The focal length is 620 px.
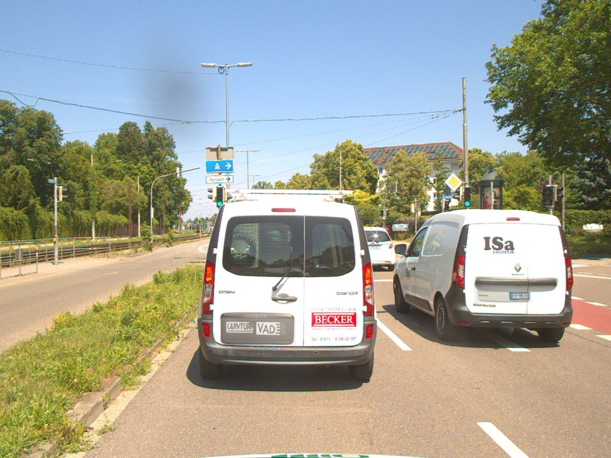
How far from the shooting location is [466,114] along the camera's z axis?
134ft

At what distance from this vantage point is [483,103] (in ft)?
136

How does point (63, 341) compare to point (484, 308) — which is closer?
point (63, 341)

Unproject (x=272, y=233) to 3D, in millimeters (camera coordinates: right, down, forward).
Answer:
(-397, 52, 7433)

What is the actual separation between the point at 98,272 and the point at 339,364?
18.4 metres

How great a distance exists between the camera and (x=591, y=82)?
3674 cm

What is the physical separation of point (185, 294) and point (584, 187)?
2196 inches

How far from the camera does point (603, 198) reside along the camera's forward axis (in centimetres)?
5886

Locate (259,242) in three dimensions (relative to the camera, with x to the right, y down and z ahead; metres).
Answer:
(-0.44, 0.12, 6.01)

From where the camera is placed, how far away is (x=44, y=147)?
207ft

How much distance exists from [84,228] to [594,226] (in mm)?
55716

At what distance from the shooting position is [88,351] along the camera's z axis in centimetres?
645

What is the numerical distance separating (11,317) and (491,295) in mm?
7995

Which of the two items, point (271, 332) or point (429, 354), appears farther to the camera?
point (429, 354)

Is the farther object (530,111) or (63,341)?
(530,111)

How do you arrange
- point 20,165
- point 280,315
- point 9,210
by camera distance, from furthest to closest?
point 20,165 > point 9,210 > point 280,315

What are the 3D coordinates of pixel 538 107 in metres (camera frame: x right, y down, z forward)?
(16.04, -8.01, 42.88)

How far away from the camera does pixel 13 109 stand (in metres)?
64.1

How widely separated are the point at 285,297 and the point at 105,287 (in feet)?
37.6

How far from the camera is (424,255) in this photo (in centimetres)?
992

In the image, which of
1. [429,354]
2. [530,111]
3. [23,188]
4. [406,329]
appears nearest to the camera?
[429,354]

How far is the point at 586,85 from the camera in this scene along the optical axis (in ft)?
125

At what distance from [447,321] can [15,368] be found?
17.3ft
